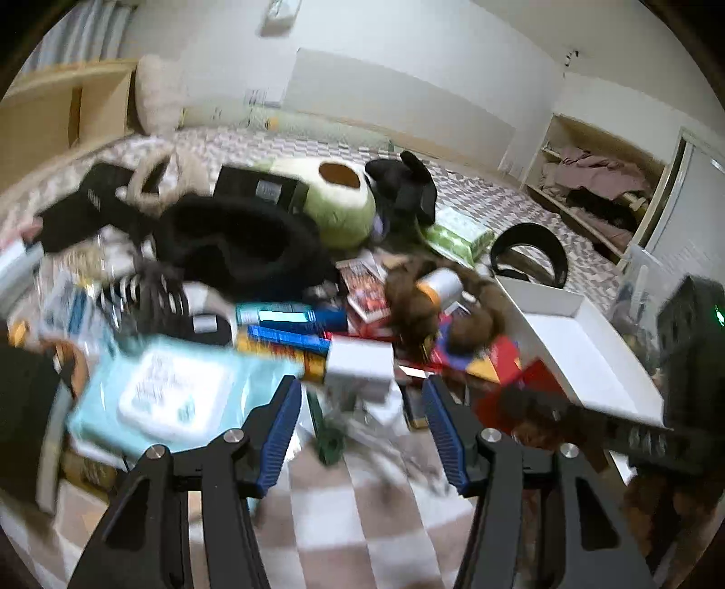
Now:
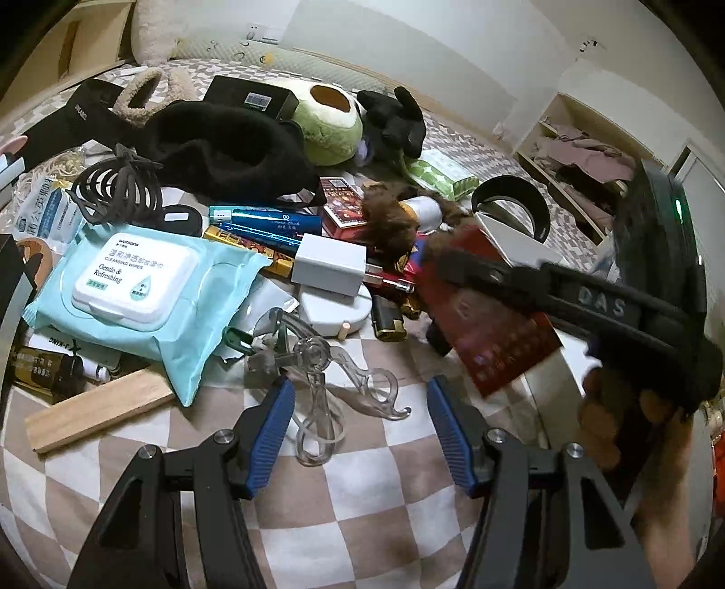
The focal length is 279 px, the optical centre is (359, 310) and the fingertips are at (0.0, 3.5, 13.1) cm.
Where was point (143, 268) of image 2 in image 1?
[184, 388]
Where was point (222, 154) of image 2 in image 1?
[240, 250]
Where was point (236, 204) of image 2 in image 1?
[261, 301]
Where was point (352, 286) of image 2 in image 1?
[383, 389]
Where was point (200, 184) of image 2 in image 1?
[222, 283]
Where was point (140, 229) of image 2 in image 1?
[172, 339]
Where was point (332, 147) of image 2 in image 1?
[347, 229]
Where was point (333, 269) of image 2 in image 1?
[363, 378]
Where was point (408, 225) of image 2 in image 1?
[430, 314]
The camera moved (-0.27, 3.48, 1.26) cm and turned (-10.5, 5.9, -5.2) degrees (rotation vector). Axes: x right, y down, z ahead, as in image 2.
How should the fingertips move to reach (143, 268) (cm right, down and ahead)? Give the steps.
In image 1: (184, 388)
Lens distortion: too large to triangulate
Depth by eye ≈ 11.7 cm
Right of the camera ≈ -11.8 cm
Down from the camera ≈ -2.3 cm
Offset = (right, down, depth) - fingertips = (-11.8, -2.3, 11.7) - (0.0, 3.5, 13.1) = (-11.8, -5.8, -1.4) cm
Between the fingers? no
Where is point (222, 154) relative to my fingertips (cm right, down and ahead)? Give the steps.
In image 1: (240, 250)
Lens distortion: too large to triangulate
Depth by eye ≈ 20.9 cm
Right of the camera ≈ -12.9 cm
Down from the camera ≈ -14.7 cm
Offset = (right, down, depth) - fingertips = (-12.9, -14.7, 20.9) - (0.0, 3.5, 13.1) = (-12.9, -18.2, 7.8) cm
Between the fingers? no
